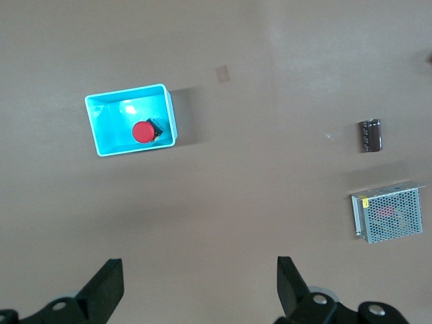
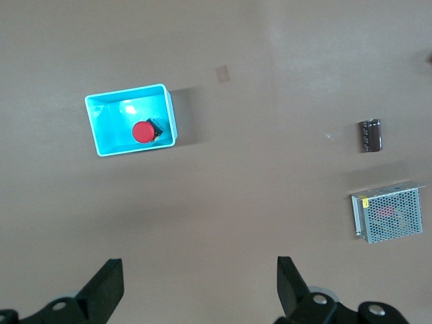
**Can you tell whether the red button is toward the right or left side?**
left

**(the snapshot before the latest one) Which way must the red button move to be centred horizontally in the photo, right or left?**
right

